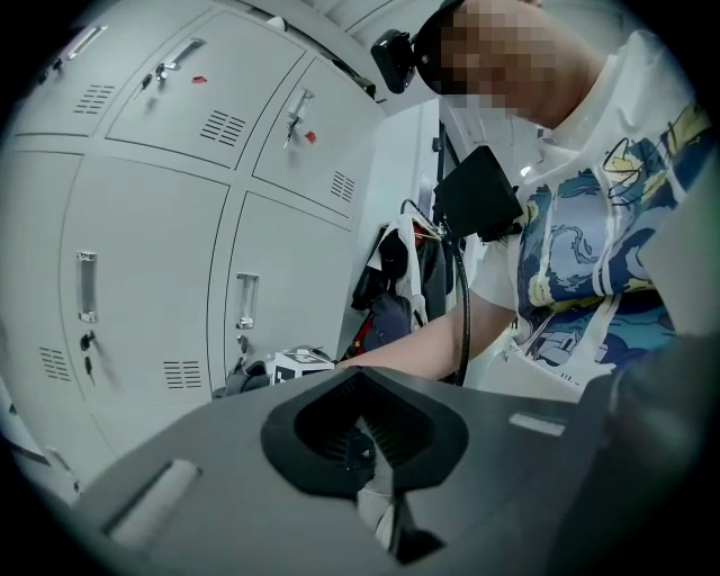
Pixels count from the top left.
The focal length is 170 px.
Guess how far the point at <294, 367> is from the lens. I need it in inches. Use a full sentence. The point at <294, 367> is at a depth of 7.9 inches.
Do you think the point at <387, 260> or the point at <317, 218> is closer to the camera? Use a full sentence. Between the point at <317, 218> and the point at <387, 260>, the nearer to the camera turns out to be the point at <317, 218>.
Distance of the point at <371, 261> from the lens (inches)? Use a full sentence. The point at <371, 261> has a depth from the camera of 39.1 inches.
